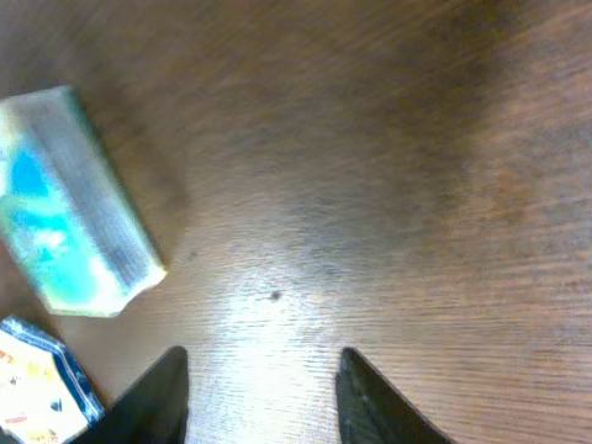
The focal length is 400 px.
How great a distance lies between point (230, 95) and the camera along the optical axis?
101mm

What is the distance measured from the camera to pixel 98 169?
5.22 inches

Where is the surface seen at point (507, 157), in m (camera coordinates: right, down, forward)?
(0.040, -0.012, 0.080)

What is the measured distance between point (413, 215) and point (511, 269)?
0.02 metres

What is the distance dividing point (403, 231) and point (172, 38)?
0.08 m

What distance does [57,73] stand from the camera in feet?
0.42

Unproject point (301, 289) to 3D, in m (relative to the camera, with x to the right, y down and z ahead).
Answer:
(0.001, 0.020, 0.123)

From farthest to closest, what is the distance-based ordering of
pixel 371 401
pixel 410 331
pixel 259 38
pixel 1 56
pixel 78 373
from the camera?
pixel 78 373, pixel 1 56, pixel 410 331, pixel 259 38, pixel 371 401

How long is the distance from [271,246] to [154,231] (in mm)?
52

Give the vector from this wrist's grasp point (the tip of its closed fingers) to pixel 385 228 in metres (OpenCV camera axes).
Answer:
(0.030, -0.033, 0.005)

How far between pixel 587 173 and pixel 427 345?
5.8cm

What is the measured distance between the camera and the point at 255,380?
16.2cm

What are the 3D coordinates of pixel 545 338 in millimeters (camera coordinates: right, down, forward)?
(56, 26, 94)

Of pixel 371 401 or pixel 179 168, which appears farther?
pixel 179 168

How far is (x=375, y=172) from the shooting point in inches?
3.67

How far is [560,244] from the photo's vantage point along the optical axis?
83mm

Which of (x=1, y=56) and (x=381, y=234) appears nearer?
(x=381, y=234)

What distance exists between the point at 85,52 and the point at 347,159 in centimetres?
8.8

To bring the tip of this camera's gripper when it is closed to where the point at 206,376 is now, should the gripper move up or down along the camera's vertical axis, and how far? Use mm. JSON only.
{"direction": "down", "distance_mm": 37}

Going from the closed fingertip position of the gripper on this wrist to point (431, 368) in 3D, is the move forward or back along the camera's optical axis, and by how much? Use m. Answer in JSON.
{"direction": "forward", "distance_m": 0.020}

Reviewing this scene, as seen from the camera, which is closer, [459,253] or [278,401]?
[459,253]

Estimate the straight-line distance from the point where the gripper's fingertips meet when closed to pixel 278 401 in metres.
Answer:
0.08

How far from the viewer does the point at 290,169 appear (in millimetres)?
104

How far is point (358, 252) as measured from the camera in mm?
107

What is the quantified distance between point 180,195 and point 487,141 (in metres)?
0.09

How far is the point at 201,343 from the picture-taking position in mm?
168

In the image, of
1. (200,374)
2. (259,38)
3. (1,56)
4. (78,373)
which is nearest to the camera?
(259,38)
